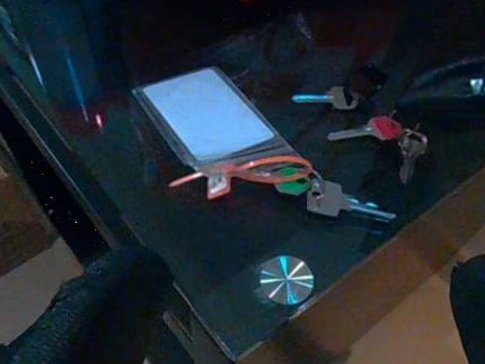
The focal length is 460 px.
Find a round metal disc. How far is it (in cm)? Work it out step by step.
Position in the image: (287, 278)
Edge pixels: (259, 280), (313, 280)
Size in pixels = 313 - 259 = 54 px
Actual size ≈ 3.1 cm
Depth = focal length · actual size / size in pixels = 460 · 3.1 / 54 = 26.4 cm
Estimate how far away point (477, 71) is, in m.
0.237
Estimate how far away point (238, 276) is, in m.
0.258
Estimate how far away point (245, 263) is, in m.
0.262
